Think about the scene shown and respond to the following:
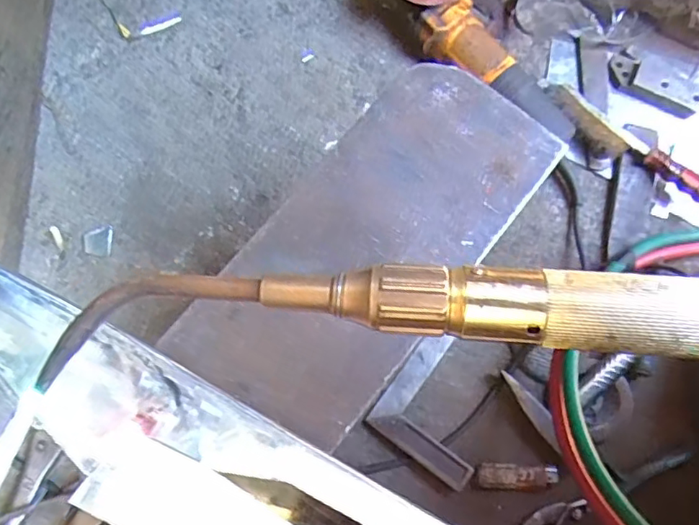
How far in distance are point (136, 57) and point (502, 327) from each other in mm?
631

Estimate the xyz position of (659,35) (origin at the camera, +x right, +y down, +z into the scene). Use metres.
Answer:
(0.390, -0.285, 0.701)

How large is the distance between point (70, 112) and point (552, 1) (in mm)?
607

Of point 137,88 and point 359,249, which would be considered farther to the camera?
point 137,88

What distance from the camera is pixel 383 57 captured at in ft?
2.226

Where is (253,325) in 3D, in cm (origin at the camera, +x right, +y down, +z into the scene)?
(-5.9, 3.9, 34.0)

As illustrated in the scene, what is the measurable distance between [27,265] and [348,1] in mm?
490

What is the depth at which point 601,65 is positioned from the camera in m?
0.699

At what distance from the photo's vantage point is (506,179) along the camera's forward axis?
0.374 metres

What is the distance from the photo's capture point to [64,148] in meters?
0.640

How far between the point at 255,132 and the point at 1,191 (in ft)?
0.908

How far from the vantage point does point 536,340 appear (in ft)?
0.616

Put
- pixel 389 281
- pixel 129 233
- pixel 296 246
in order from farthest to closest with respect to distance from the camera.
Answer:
pixel 129 233 > pixel 296 246 > pixel 389 281

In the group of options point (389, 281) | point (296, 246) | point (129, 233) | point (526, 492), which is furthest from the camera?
point (129, 233)

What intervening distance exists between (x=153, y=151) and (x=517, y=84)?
41.8cm

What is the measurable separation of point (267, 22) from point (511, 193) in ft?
1.501

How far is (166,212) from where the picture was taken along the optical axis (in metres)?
0.625

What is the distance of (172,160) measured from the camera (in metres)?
0.641

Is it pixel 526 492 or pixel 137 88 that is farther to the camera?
pixel 137 88

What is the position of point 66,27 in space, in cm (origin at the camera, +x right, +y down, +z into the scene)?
(-34.3, -28.5, 67.5)

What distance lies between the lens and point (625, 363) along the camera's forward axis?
1.841 ft

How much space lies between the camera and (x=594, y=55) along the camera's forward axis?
0.697 meters

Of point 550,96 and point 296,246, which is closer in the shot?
point 296,246
